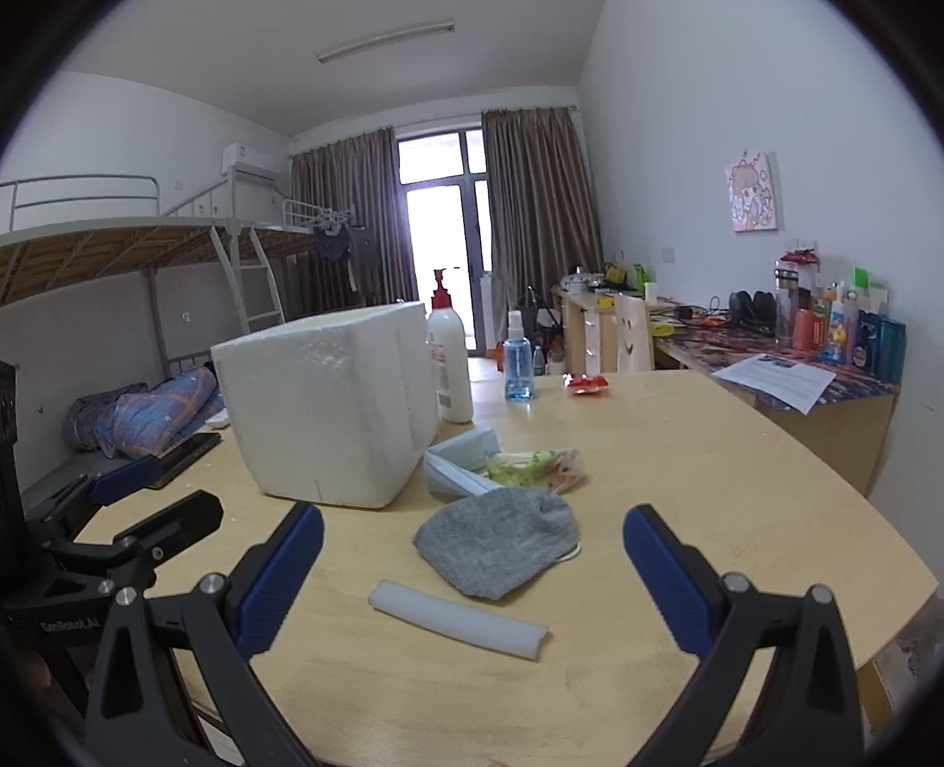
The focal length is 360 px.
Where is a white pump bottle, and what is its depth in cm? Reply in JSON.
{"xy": [450, 360], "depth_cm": 44.1}
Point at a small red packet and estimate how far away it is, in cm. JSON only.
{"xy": [586, 384], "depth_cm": 51.1}
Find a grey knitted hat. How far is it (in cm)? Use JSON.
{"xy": [496, 549], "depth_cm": 22.5}
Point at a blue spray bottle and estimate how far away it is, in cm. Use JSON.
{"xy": [518, 364], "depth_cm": 51.6}
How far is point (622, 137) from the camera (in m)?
2.04
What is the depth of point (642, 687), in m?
0.12
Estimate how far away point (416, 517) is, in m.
0.29
